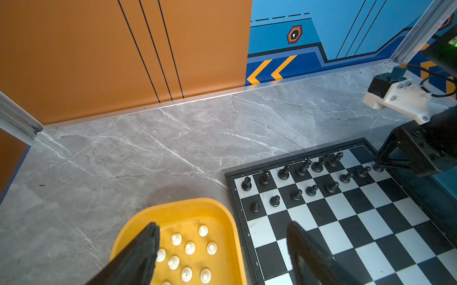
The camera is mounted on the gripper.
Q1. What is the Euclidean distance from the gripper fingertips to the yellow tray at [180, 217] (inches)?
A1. 7.7 inches

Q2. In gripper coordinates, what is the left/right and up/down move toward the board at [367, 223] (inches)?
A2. 9.2 inches right, 5.4 inches down

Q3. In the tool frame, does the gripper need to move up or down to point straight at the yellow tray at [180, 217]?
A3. down

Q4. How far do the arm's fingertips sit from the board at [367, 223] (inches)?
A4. 11.5 inches

